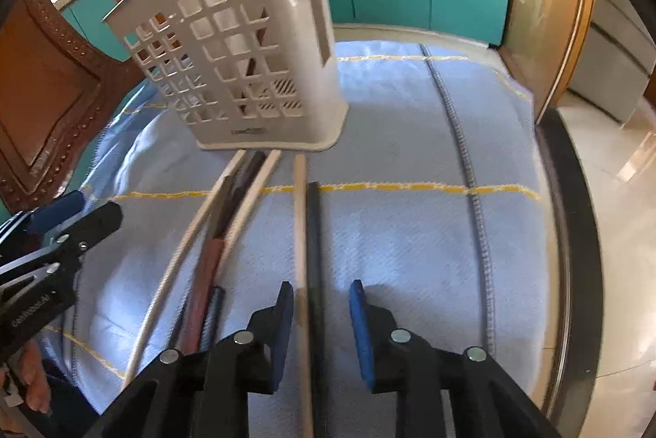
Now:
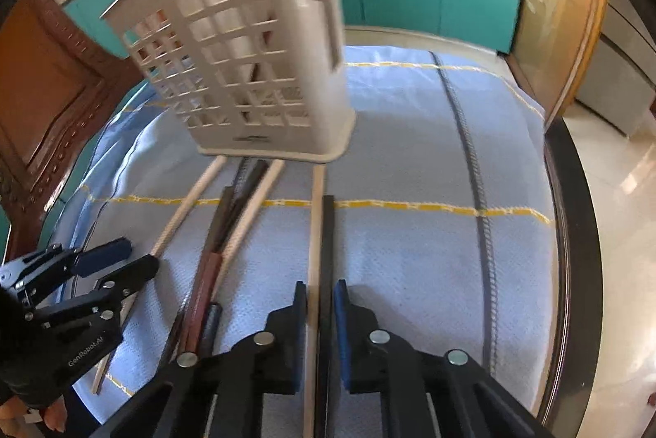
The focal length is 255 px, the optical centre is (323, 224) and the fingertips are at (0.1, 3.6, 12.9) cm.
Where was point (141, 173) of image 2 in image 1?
[141, 172]
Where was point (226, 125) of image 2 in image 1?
[224, 119]
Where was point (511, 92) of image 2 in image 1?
[499, 80]
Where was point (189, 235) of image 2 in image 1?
[192, 225]
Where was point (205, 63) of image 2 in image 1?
[205, 60]
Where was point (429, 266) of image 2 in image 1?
[422, 244]
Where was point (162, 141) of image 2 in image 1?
[162, 139]
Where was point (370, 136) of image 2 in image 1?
[362, 125]
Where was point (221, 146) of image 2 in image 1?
[219, 140]
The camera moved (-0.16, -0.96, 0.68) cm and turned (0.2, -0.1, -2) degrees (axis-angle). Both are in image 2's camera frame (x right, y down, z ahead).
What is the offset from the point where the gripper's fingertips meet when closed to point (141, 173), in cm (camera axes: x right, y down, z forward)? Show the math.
In image 1: (141, 172)
Lens distortion: too large to triangulate
Estimated depth ≈ 20.3 cm
Right of the camera ≈ -18.1 cm
Down from the camera ≈ -5.1 cm
From the fingertips = (right, down, depth) - fingertips = (-18.1, -5.1, 20.3) - (0.1, 3.6, 12.9) = (-18.2, -8.7, 7.4) cm
Between the fingers? no
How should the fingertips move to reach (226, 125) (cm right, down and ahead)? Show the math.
In image 1: (224, 119)
Lens distortion: too large to triangulate
Estimated depth ≈ 16.4 cm
Right of the camera ≈ -6.9 cm
Down from the camera ≈ -7.1 cm
From the fingertips = (right, down, depth) - fingertips = (-6.9, -7.1, 16.4) - (0.1, 3.6, 12.9) = (-7.0, -10.7, 3.5) cm
Between the fingers? no
